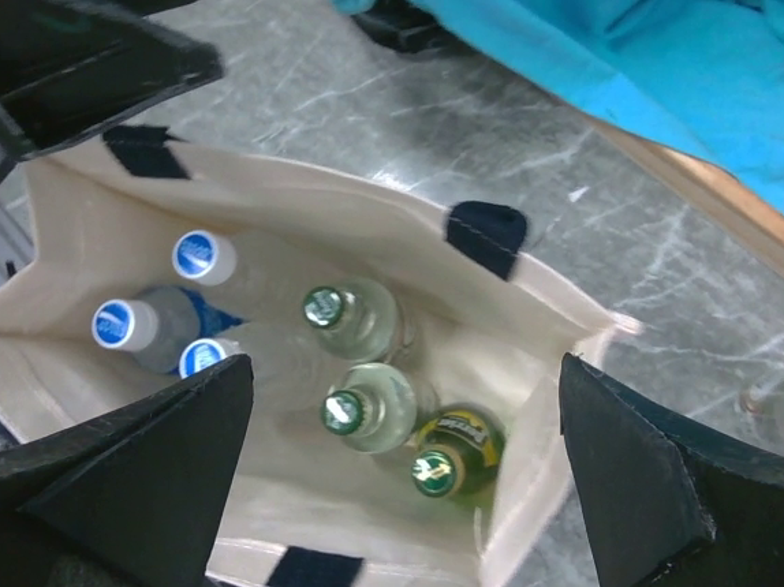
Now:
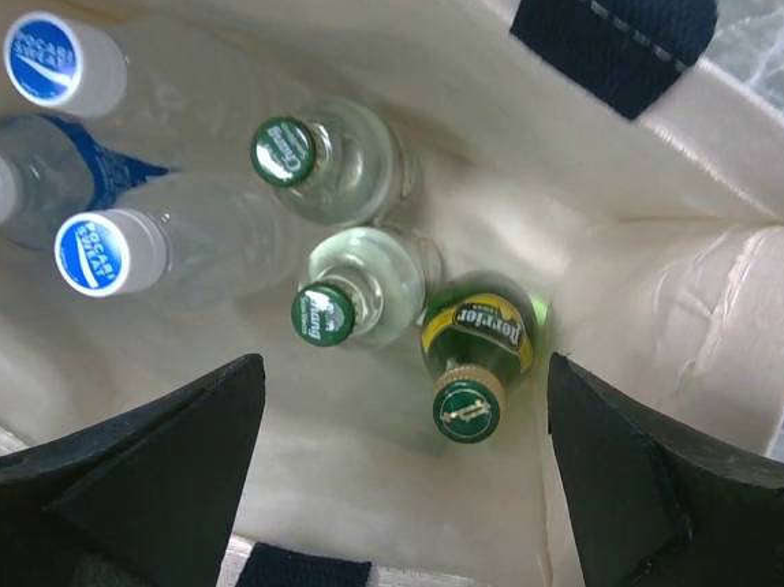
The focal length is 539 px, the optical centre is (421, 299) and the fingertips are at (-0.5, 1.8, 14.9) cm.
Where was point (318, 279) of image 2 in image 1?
[339, 390]
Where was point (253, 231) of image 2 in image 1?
[298, 361]
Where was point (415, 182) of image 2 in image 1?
[415, 336]
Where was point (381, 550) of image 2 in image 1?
[371, 554]
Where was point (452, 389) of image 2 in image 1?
[425, 455]
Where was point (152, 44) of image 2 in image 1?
[250, 245]
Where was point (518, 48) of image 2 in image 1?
[450, 247]
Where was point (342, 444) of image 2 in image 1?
[350, 506]
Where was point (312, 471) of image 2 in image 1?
[329, 518]
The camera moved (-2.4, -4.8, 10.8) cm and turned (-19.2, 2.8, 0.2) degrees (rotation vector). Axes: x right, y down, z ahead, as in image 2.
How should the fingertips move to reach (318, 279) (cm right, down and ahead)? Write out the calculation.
Same point in image 1: (339, 390)
Lens distortion: small
Without the rotation = (339, 390) rotated by (19.2, -2.8, -0.2) degrees = (312, 208)
Shift in y = 208 − 279 = -71 px
Pixels from centre = 208 − 299 = -91 px
Depth = (focal length × move down − pixels from centre × move ahead) ÷ shift = (539 × (-4.8) − (-91) × 10.8) ÷ (-71) = (-2587.2 − (-982.8)) ÷ (-71) = -1604.4 ÷ (-71) = 22.6 cm
Right of the camera = (x − centre x) × depth ÷ focal length = (318 − 421) × 22.6 ÷ 539 = -4.3 cm
Down from the camera = (y − centre y) × depth ÷ focal length = (279 − 299) × 22.6 ÷ 539 = -0.8 cm
Offset = (right, down, depth) − fingertips = (-4.3, -0.8, 22.6) − (-0.5, 1.8, 14.9) = (-3.8, -2.6, 7.7) cm
Would the fingertips close on that exact spot? no
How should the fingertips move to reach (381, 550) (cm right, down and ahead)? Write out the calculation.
Same point in image 1: (371, 554)
Lens distortion: small
Without the rotation = (371, 554) rotated by (19.2, -2.8, -0.2) degrees = (350, 358)
Shift in y = 358 − 550 = -192 px
Pixels from centre = 358 − 299 = 59 px
Depth = (focal length × move down − pixels from centre × move ahead) ÷ shift = (539 × (-4.8) − 59 × 10.8) ÷ (-192) = (-2587.2 − 637.2) ÷ (-192) = -3224.4 ÷ (-192) = 16.8 cm
Right of the camera = (x − centre x) × depth ÷ focal length = (381 − 421) × 16.8 ÷ 539 = -1.2 cm
Down from the camera = (y − centre y) × depth ÷ focal length = (550 − 299) × 16.8 ÷ 539 = 7.8 cm
Offset = (right, down, depth) − fingertips = (-1.2, 7.8, 16.8) − (-0.5, 1.8, 14.9) = (-0.7, 6.0, 1.9) cm
Would the fingertips close on that exact spot? no
